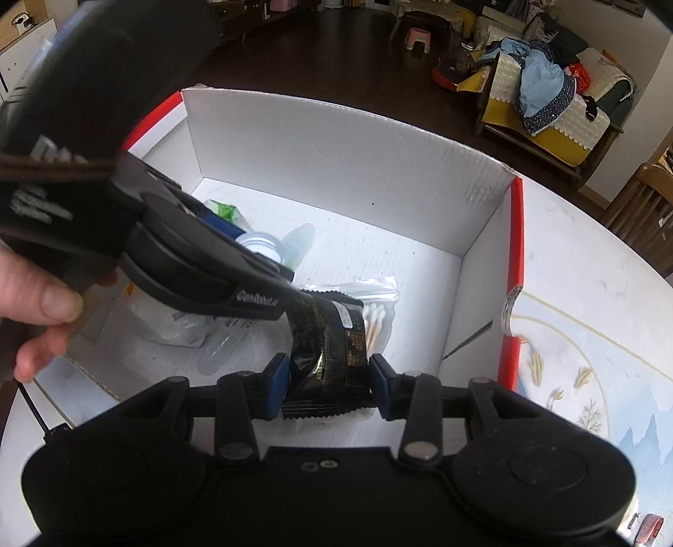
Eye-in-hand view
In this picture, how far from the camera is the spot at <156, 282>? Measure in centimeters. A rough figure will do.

8

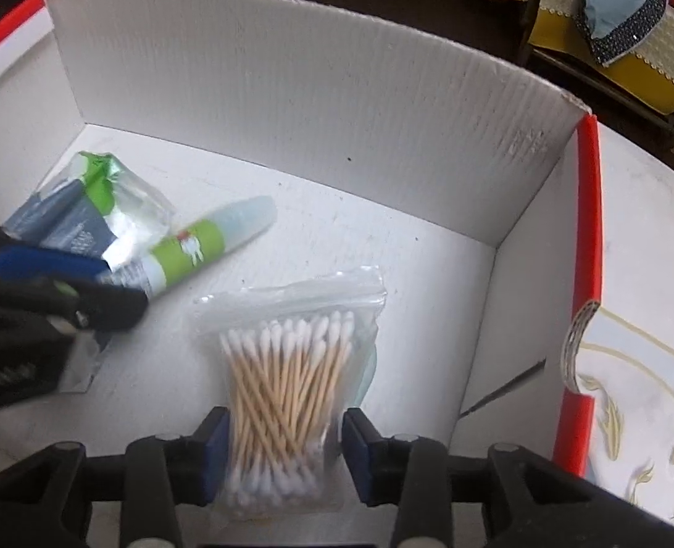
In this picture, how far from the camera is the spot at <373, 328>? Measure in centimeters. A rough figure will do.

17

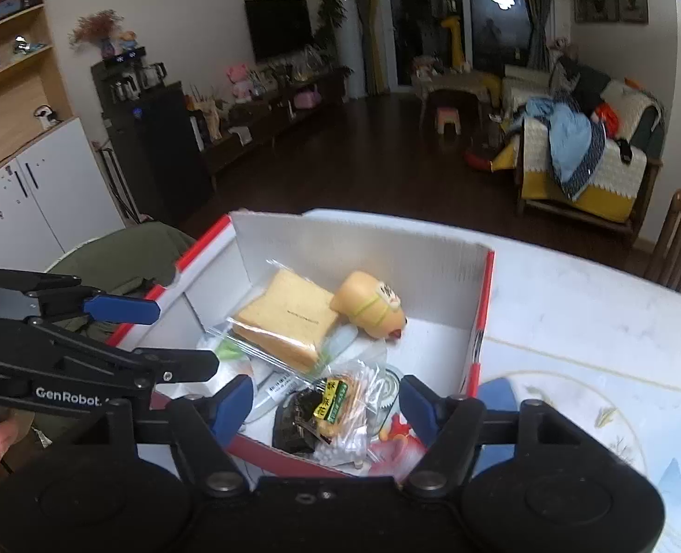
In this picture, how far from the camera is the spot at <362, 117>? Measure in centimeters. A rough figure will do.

343

